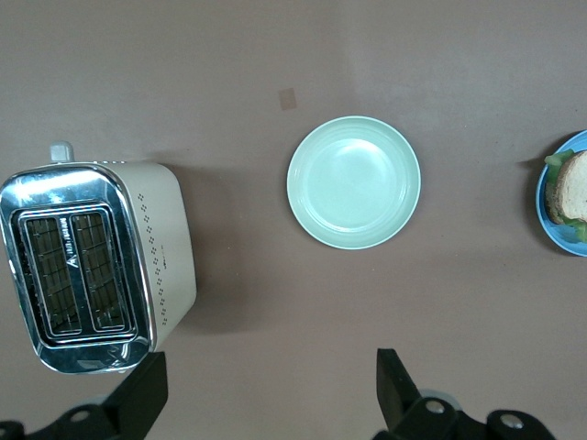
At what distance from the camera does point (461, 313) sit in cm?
58.6

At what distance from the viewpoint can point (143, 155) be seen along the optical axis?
556 mm

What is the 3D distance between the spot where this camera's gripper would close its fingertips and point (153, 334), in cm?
30.8

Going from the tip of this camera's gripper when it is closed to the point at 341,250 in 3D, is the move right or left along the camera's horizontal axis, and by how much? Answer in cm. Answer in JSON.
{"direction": "right", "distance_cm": 8.3}

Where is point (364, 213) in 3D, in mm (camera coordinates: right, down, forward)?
(106, -17, 552)

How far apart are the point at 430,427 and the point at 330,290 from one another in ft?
1.621

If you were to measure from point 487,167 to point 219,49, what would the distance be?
444 mm

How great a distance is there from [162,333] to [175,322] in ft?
0.162

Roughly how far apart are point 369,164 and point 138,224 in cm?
33.3

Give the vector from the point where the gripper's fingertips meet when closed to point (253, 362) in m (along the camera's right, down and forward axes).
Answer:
(-0.064, 0.178, 0.449)

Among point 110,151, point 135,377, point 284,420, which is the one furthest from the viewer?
point 284,420

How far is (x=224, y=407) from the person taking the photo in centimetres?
63.1

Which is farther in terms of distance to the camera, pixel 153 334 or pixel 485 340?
pixel 485 340

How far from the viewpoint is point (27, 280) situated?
39.9cm

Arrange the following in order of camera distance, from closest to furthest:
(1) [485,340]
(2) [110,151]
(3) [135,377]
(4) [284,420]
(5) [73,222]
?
1. (3) [135,377]
2. (5) [73,222]
3. (2) [110,151]
4. (1) [485,340]
5. (4) [284,420]

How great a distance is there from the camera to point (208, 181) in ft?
1.838

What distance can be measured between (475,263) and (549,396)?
278mm

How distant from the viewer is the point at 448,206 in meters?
0.556

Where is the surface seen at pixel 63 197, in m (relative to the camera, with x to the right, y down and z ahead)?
(-0.253, -0.029, 0.383)

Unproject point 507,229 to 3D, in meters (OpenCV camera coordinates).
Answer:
(0.335, 0.009, 0.560)

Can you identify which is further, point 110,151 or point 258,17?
point 110,151

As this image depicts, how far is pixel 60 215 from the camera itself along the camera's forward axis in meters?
0.388

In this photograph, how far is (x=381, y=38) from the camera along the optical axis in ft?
1.694

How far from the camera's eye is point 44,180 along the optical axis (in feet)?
1.255

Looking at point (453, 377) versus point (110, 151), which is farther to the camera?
point (453, 377)

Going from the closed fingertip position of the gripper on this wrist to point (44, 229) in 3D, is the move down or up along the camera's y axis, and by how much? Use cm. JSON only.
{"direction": "up", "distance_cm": 5.6}

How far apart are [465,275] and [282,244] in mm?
301
